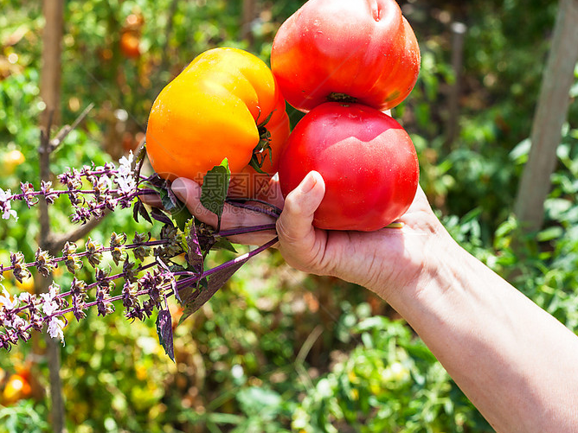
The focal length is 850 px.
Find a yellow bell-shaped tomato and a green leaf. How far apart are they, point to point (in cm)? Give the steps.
Yellow bell-shaped tomato: at (219, 122), depth ~ 49.8 cm
Green leaf: at (215, 189), depth ~ 48.7 cm
Difference in the image plane ~ 4.0 cm
Depth difference = 49.8 - 48.7 = 1.1 cm
Distance = sqrt(difference in the image plane**2 + depth difference**2) = sqrt(4.0**2 + 1.1**2) = 4.1 cm
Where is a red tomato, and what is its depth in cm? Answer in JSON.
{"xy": [345, 51], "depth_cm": 51.5}
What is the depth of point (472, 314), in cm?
53.6
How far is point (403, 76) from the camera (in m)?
0.53
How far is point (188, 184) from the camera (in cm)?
51.0
